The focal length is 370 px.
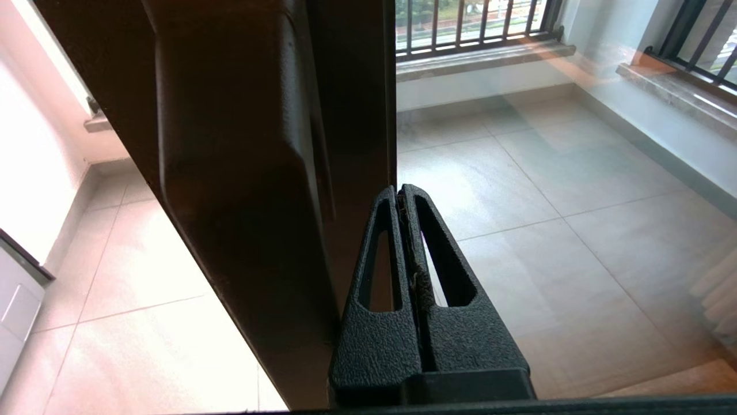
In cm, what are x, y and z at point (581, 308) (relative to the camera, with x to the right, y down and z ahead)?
(63.7, 29.2, 111.2)

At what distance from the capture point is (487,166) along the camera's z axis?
1.593 meters

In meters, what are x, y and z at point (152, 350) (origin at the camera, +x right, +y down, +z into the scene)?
(-0.665, 0.427, 1.131)

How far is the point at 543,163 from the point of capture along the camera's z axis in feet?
5.074

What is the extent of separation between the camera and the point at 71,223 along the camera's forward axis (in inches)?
58.02

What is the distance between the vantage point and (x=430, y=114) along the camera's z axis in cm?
185.4

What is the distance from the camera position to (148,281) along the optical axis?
1.302 meters

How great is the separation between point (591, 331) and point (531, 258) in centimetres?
27.1

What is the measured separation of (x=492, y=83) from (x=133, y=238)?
1.743 metres

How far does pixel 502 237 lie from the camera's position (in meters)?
1.313

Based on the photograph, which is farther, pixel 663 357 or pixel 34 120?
pixel 34 120

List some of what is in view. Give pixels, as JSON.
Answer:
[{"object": "dark bar handle", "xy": [230, 150]}]

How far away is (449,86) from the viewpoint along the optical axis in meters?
1.803

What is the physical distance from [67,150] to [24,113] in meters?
0.218

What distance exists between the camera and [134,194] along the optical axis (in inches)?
62.98

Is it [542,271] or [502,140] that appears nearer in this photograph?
[542,271]

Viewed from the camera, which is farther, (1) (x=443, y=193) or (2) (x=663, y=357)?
(1) (x=443, y=193)

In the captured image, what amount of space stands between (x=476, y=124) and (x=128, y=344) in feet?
5.469
